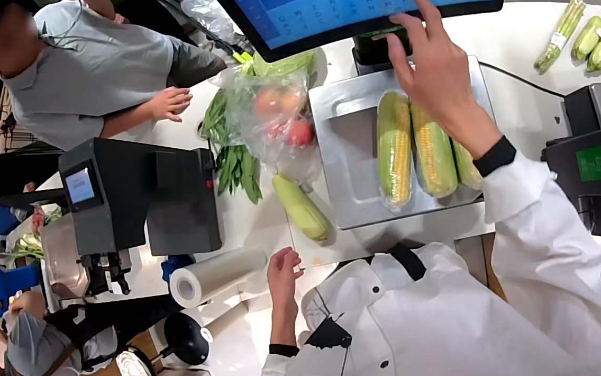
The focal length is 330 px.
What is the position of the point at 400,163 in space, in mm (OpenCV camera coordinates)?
(175, -45, 555)

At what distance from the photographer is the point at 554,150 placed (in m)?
0.561

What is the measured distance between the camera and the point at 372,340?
38.6 centimetres

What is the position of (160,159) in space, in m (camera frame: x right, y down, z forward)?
(-0.306, -0.067, 0.663)

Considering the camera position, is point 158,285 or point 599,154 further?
point 158,285

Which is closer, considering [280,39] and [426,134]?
[280,39]

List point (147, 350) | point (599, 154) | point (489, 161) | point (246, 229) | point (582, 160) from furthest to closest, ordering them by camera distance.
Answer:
point (147, 350) > point (246, 229) > point (582, 160) > point (599, 154) > point (489, 161)

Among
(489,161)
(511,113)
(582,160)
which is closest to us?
(489,161)

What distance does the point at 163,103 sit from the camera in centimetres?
92.8

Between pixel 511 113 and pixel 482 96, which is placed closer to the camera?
pixel 482 96

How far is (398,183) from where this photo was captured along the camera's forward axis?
0.559 meters

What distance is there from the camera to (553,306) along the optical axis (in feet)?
0.834

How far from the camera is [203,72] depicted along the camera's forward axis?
1186 mm

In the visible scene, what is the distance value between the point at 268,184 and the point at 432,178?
44.2cm

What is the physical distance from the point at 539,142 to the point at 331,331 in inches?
26.00

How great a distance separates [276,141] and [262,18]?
351 mm

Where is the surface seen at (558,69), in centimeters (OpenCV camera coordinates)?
(64.6, -34.0, 60.9)

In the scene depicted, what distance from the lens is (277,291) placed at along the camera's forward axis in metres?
0.567

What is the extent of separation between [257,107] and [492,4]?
1.803 ft

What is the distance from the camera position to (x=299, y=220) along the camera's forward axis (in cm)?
75.5

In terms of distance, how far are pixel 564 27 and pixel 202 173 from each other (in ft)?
3.479

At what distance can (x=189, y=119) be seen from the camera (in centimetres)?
92.6

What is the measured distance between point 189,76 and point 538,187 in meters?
1.173
